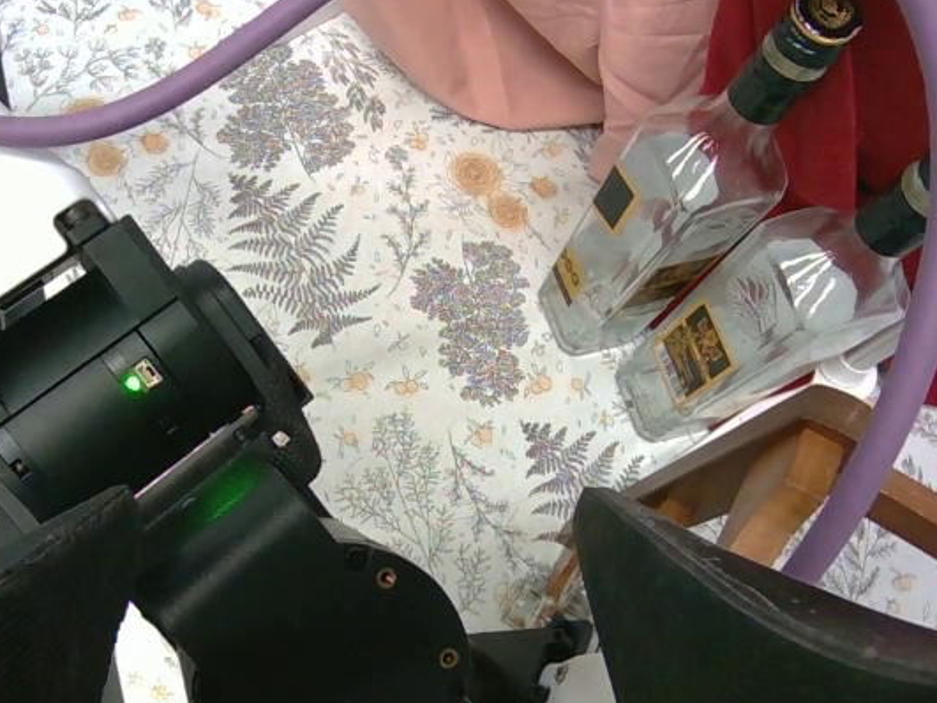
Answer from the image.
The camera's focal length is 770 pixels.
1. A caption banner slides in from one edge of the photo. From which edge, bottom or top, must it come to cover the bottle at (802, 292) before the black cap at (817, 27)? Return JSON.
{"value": "bottom"}
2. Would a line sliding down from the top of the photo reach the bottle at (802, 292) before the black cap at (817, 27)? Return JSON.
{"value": "no"}
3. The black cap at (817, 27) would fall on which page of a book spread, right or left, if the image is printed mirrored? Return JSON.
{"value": "left"}
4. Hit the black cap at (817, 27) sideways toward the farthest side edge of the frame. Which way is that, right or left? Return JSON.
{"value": "left"}
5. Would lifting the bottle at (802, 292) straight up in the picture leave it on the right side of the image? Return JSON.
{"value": "yes"}
